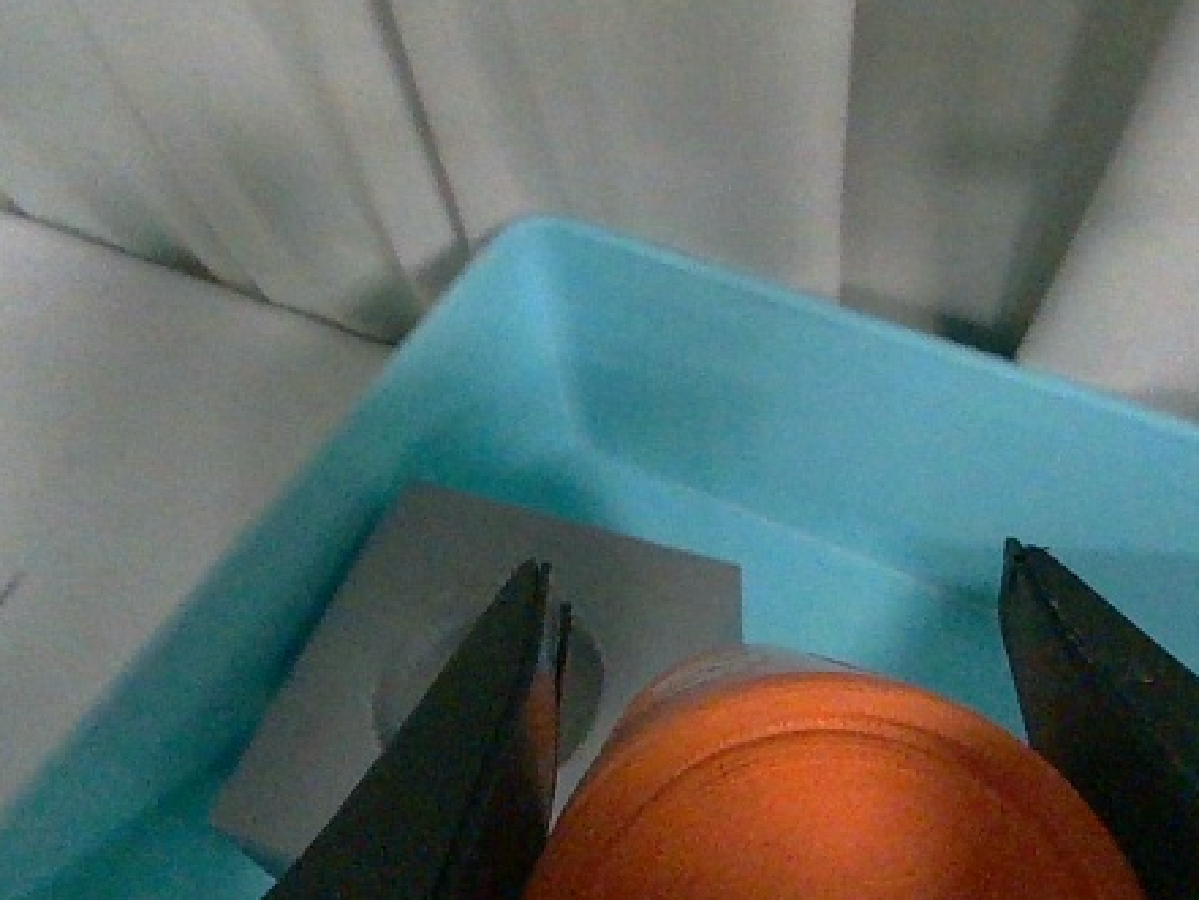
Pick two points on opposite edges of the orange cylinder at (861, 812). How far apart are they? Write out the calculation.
Actual size ~ 3.6 cm
Edge pixels: (564, 812), (1091, 812)
Apparent size = 1091 - 564 = 527 px
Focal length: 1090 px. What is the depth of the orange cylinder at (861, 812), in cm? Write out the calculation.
Distance = focal length * actual size / apparent size = 1090 * 3.6 / 527 = 7.4 cm
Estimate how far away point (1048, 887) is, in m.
0.07
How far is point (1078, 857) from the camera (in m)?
0.07
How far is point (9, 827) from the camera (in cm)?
20.2
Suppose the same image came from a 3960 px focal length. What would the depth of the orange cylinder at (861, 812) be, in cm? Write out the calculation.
Distance = focal length * actual size / apparent size = 3960 * 3.6 / 527 = 27.1 cm
